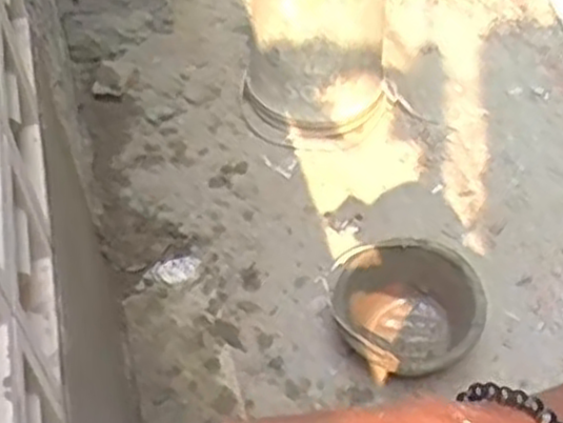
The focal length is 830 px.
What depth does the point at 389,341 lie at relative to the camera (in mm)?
1479

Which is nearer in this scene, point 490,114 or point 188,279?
point 188,279

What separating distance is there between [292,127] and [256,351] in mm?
504

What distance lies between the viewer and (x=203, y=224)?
1.603m

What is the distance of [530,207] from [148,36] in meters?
0.901

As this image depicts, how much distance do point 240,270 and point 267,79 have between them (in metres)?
0.401

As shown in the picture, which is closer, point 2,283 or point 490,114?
point 2,283

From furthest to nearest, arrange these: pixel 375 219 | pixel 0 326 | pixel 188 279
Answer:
pixel 375 219
pixel 188 279
pixel 0 326

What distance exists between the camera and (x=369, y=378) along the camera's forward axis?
4.631 feet

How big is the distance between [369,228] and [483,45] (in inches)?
23.66

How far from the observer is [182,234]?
1599 millimetres

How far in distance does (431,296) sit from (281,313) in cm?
27.3

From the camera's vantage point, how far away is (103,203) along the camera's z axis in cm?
164.8

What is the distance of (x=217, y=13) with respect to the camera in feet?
6.665

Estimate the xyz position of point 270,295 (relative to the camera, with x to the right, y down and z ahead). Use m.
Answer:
(-0.019, 0.155, 1.524)

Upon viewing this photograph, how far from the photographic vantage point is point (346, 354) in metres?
1.448

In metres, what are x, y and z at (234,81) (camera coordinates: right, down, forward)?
(-0.101, -0.277, 1.780)

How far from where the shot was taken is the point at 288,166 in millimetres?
1674

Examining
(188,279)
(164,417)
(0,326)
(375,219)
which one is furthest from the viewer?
(375,219)

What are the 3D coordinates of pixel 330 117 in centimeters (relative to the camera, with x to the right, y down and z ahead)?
(10.2, -19.3, 170.3)

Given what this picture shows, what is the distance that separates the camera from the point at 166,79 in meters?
1.835

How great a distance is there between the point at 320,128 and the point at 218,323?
487mm

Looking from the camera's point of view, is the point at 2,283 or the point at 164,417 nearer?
the point at 2,283
